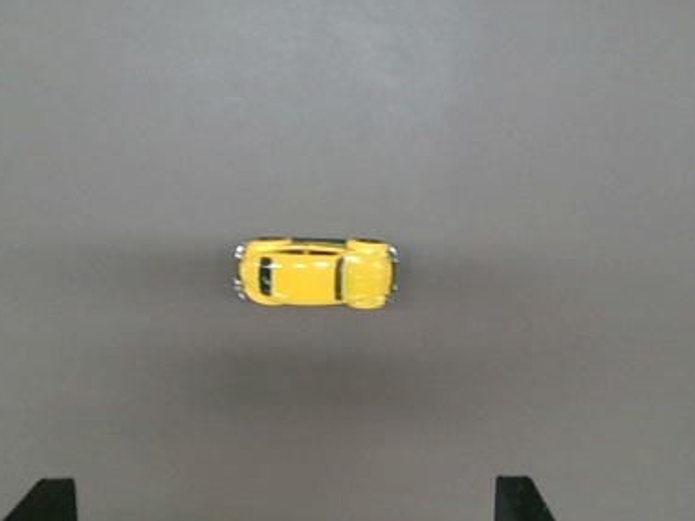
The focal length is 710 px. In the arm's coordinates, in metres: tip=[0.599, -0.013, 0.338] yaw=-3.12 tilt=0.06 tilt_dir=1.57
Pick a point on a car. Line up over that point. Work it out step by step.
Car: at (314, 270)
Going straight down, the gripper lands at: (317, 250)
Gap right in the picture ≈ -0.001 m
Gap up in the picture ≈ -0.012 m
Picture right, in the arm's axes = (cos(yaw), sin(yaw)) = (cos(-3.12), sin(-3.12)) = (-1.000, -0.022)
Picture up, in the arm's axes = (-sin(yaw), cos(yaw)) = (0.022, -1.000)
Move = gap right * picture right + gap up * picture up = -0.001 * (-1.000, -0.022) + (-0.012) * (0.022, -1.000) = (0.001, 0.012) m
New position = tip + move = (0.599, -0.013) + (0.001, 0.012) = (0.600, -0.001) m
Length of the move = sqrt(0.001^2 + 0.012^2) = 0.012 m
Lined up already (within 0.02 m)? 0.012 < 0.02, so yes
